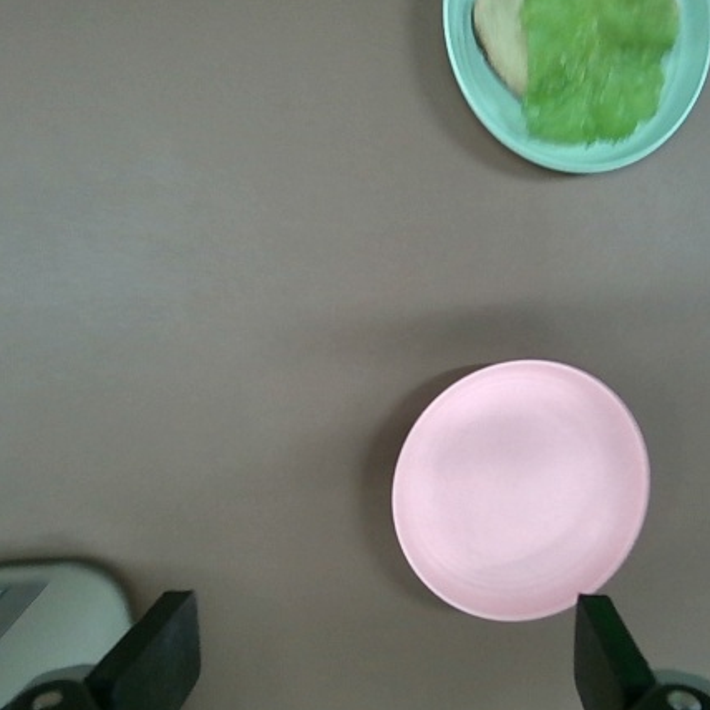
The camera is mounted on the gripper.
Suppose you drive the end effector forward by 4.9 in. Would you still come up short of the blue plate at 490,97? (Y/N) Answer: Y.
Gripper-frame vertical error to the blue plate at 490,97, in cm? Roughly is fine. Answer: Up by 24 cm.
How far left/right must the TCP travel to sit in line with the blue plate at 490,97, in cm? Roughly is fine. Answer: Right by 5 cm.
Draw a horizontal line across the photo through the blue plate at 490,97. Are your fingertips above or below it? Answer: Below.
